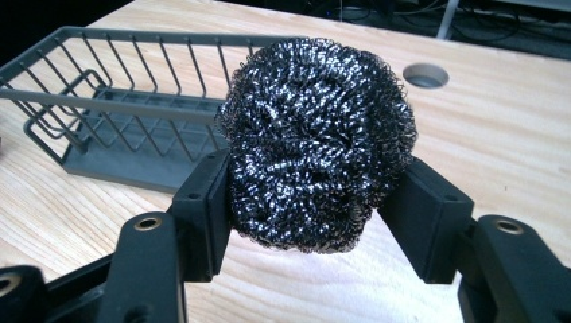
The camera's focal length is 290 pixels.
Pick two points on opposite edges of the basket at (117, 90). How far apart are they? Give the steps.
Physical span ≈ 13.2 cm
Opposite edges: (135, 184), (142, 31)
Apparent span = sqrt((142 - 135)^2 + (184 - 31)^2) = 153 px
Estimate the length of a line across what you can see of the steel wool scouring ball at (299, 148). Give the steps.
Physical span ≈ 5.1 cm
Opposite edges: (231, 160), (415, 128)
Apparent span = sqrt((415 - 231)^2 + (160 - 128)^2) = 187 px
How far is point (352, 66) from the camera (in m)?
0.072
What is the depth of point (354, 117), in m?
0.071
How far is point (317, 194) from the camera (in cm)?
7.2
